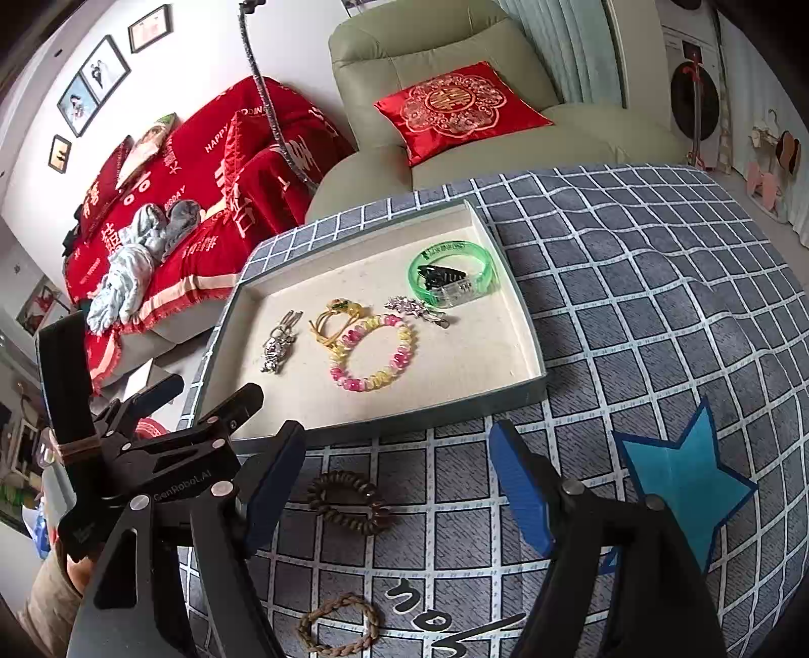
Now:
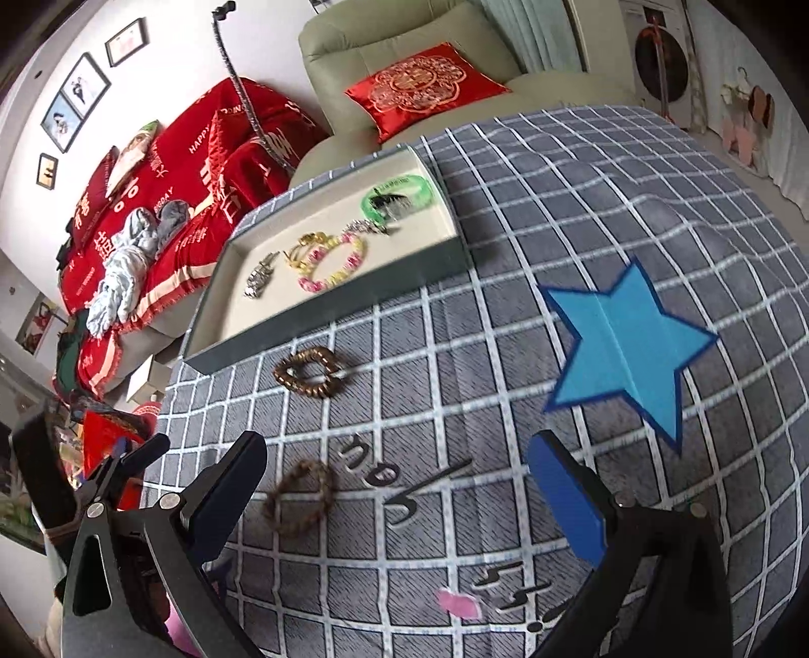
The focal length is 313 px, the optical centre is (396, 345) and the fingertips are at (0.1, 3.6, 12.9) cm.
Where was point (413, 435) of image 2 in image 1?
[468, 589]
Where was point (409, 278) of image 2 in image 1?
[476, 409]
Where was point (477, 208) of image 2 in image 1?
[549, 306]
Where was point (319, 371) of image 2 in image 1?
[360, 501]
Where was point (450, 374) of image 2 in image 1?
[512, 531]
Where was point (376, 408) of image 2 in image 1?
[429, 557]
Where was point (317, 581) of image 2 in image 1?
out of view
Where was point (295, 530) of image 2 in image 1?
[335, 654]
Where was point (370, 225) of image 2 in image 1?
[420, 310]
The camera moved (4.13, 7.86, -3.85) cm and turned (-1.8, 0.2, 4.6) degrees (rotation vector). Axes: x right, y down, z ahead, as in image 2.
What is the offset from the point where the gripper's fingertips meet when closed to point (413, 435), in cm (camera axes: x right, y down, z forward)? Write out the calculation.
Match in image 1: (468, 589)
Lens distortion: too large to triangulate
Depth by eye: about 17.7 cm
Right of the camera = (x - centre x) * depth / focal length = (413 - 396) * 17.7 / 313 = 1.0 cm
Down from the camera = (y - centre y) * depth / focal length = (435 - 345) * 17.7 / 313 = 5.1 cm
Offset = (right, down, depth) - fingertips = (1.0, 5.1, 17.7) - (0.1, 3.6, 12.9) = (0.9, 1.5, 4.8) cm
Between the fingers? no
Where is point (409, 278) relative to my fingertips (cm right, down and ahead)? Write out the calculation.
Match in image 1: (476, 409)
Lens distortion: small
Corrected for the turn = (476, 409) rotated by (1.8, -0.2, -4.6) degrees = (479, 392)
Shift in y = 392 - 278 = 114 px
Pixels from centre = 392 - 345 = 47 px
Depth = (focal length * move down - pixels from centre * move ahead) / shift = (313 * 7.86 - 47 * (-3.85)) / 114 = (2460.18 - (-180.95)) / 114 = 2641.13 / 114 = 23.2 cm
Right of the camera = (x - centre x) * depth / focal length = (409 - 396) * 23.2 / 313 = 1.0 cm
Down from the camera = (y - centre y) * depth / focal length = (278 - 345) * 23.2 / 313 = -5.0 cm
Offset = (right, down, depth) - fingertips = (1.0, -5.0, 23.2) - (0.1, 3.6, 12.9) = (0.9, -8.6, 10.3) cm
Between the fingers? no
